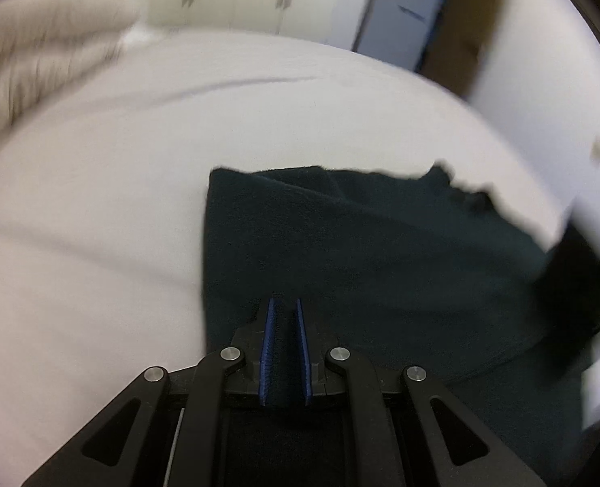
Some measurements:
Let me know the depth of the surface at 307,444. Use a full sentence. Looking through the camera, the surface at 307,444 is about 7.5 centimetres away.
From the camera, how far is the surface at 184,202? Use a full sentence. From where the picture was taken, the surface at 184,202 is about 15.3 centimetres away.
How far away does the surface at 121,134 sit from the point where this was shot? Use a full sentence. The estimated depth of the surface at 121,134 from the camera is 18.7 centimetres.
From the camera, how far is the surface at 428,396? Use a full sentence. The depth of the surface at 428,396 is 5.5 centimetres.
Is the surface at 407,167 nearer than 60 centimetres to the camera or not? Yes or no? Yes.
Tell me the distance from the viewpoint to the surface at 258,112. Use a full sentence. Relative to the camera, the surface at 258,112 sits at a depth of 25.8 centimetres.
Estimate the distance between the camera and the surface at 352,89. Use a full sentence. The surface at 352,89 has a depth from the camera of 42.3 centimetres.
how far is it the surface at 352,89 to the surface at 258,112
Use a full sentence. A straight line from the surface at 352,89 to the surface at 258,112 would be 27.2 centimetres long.
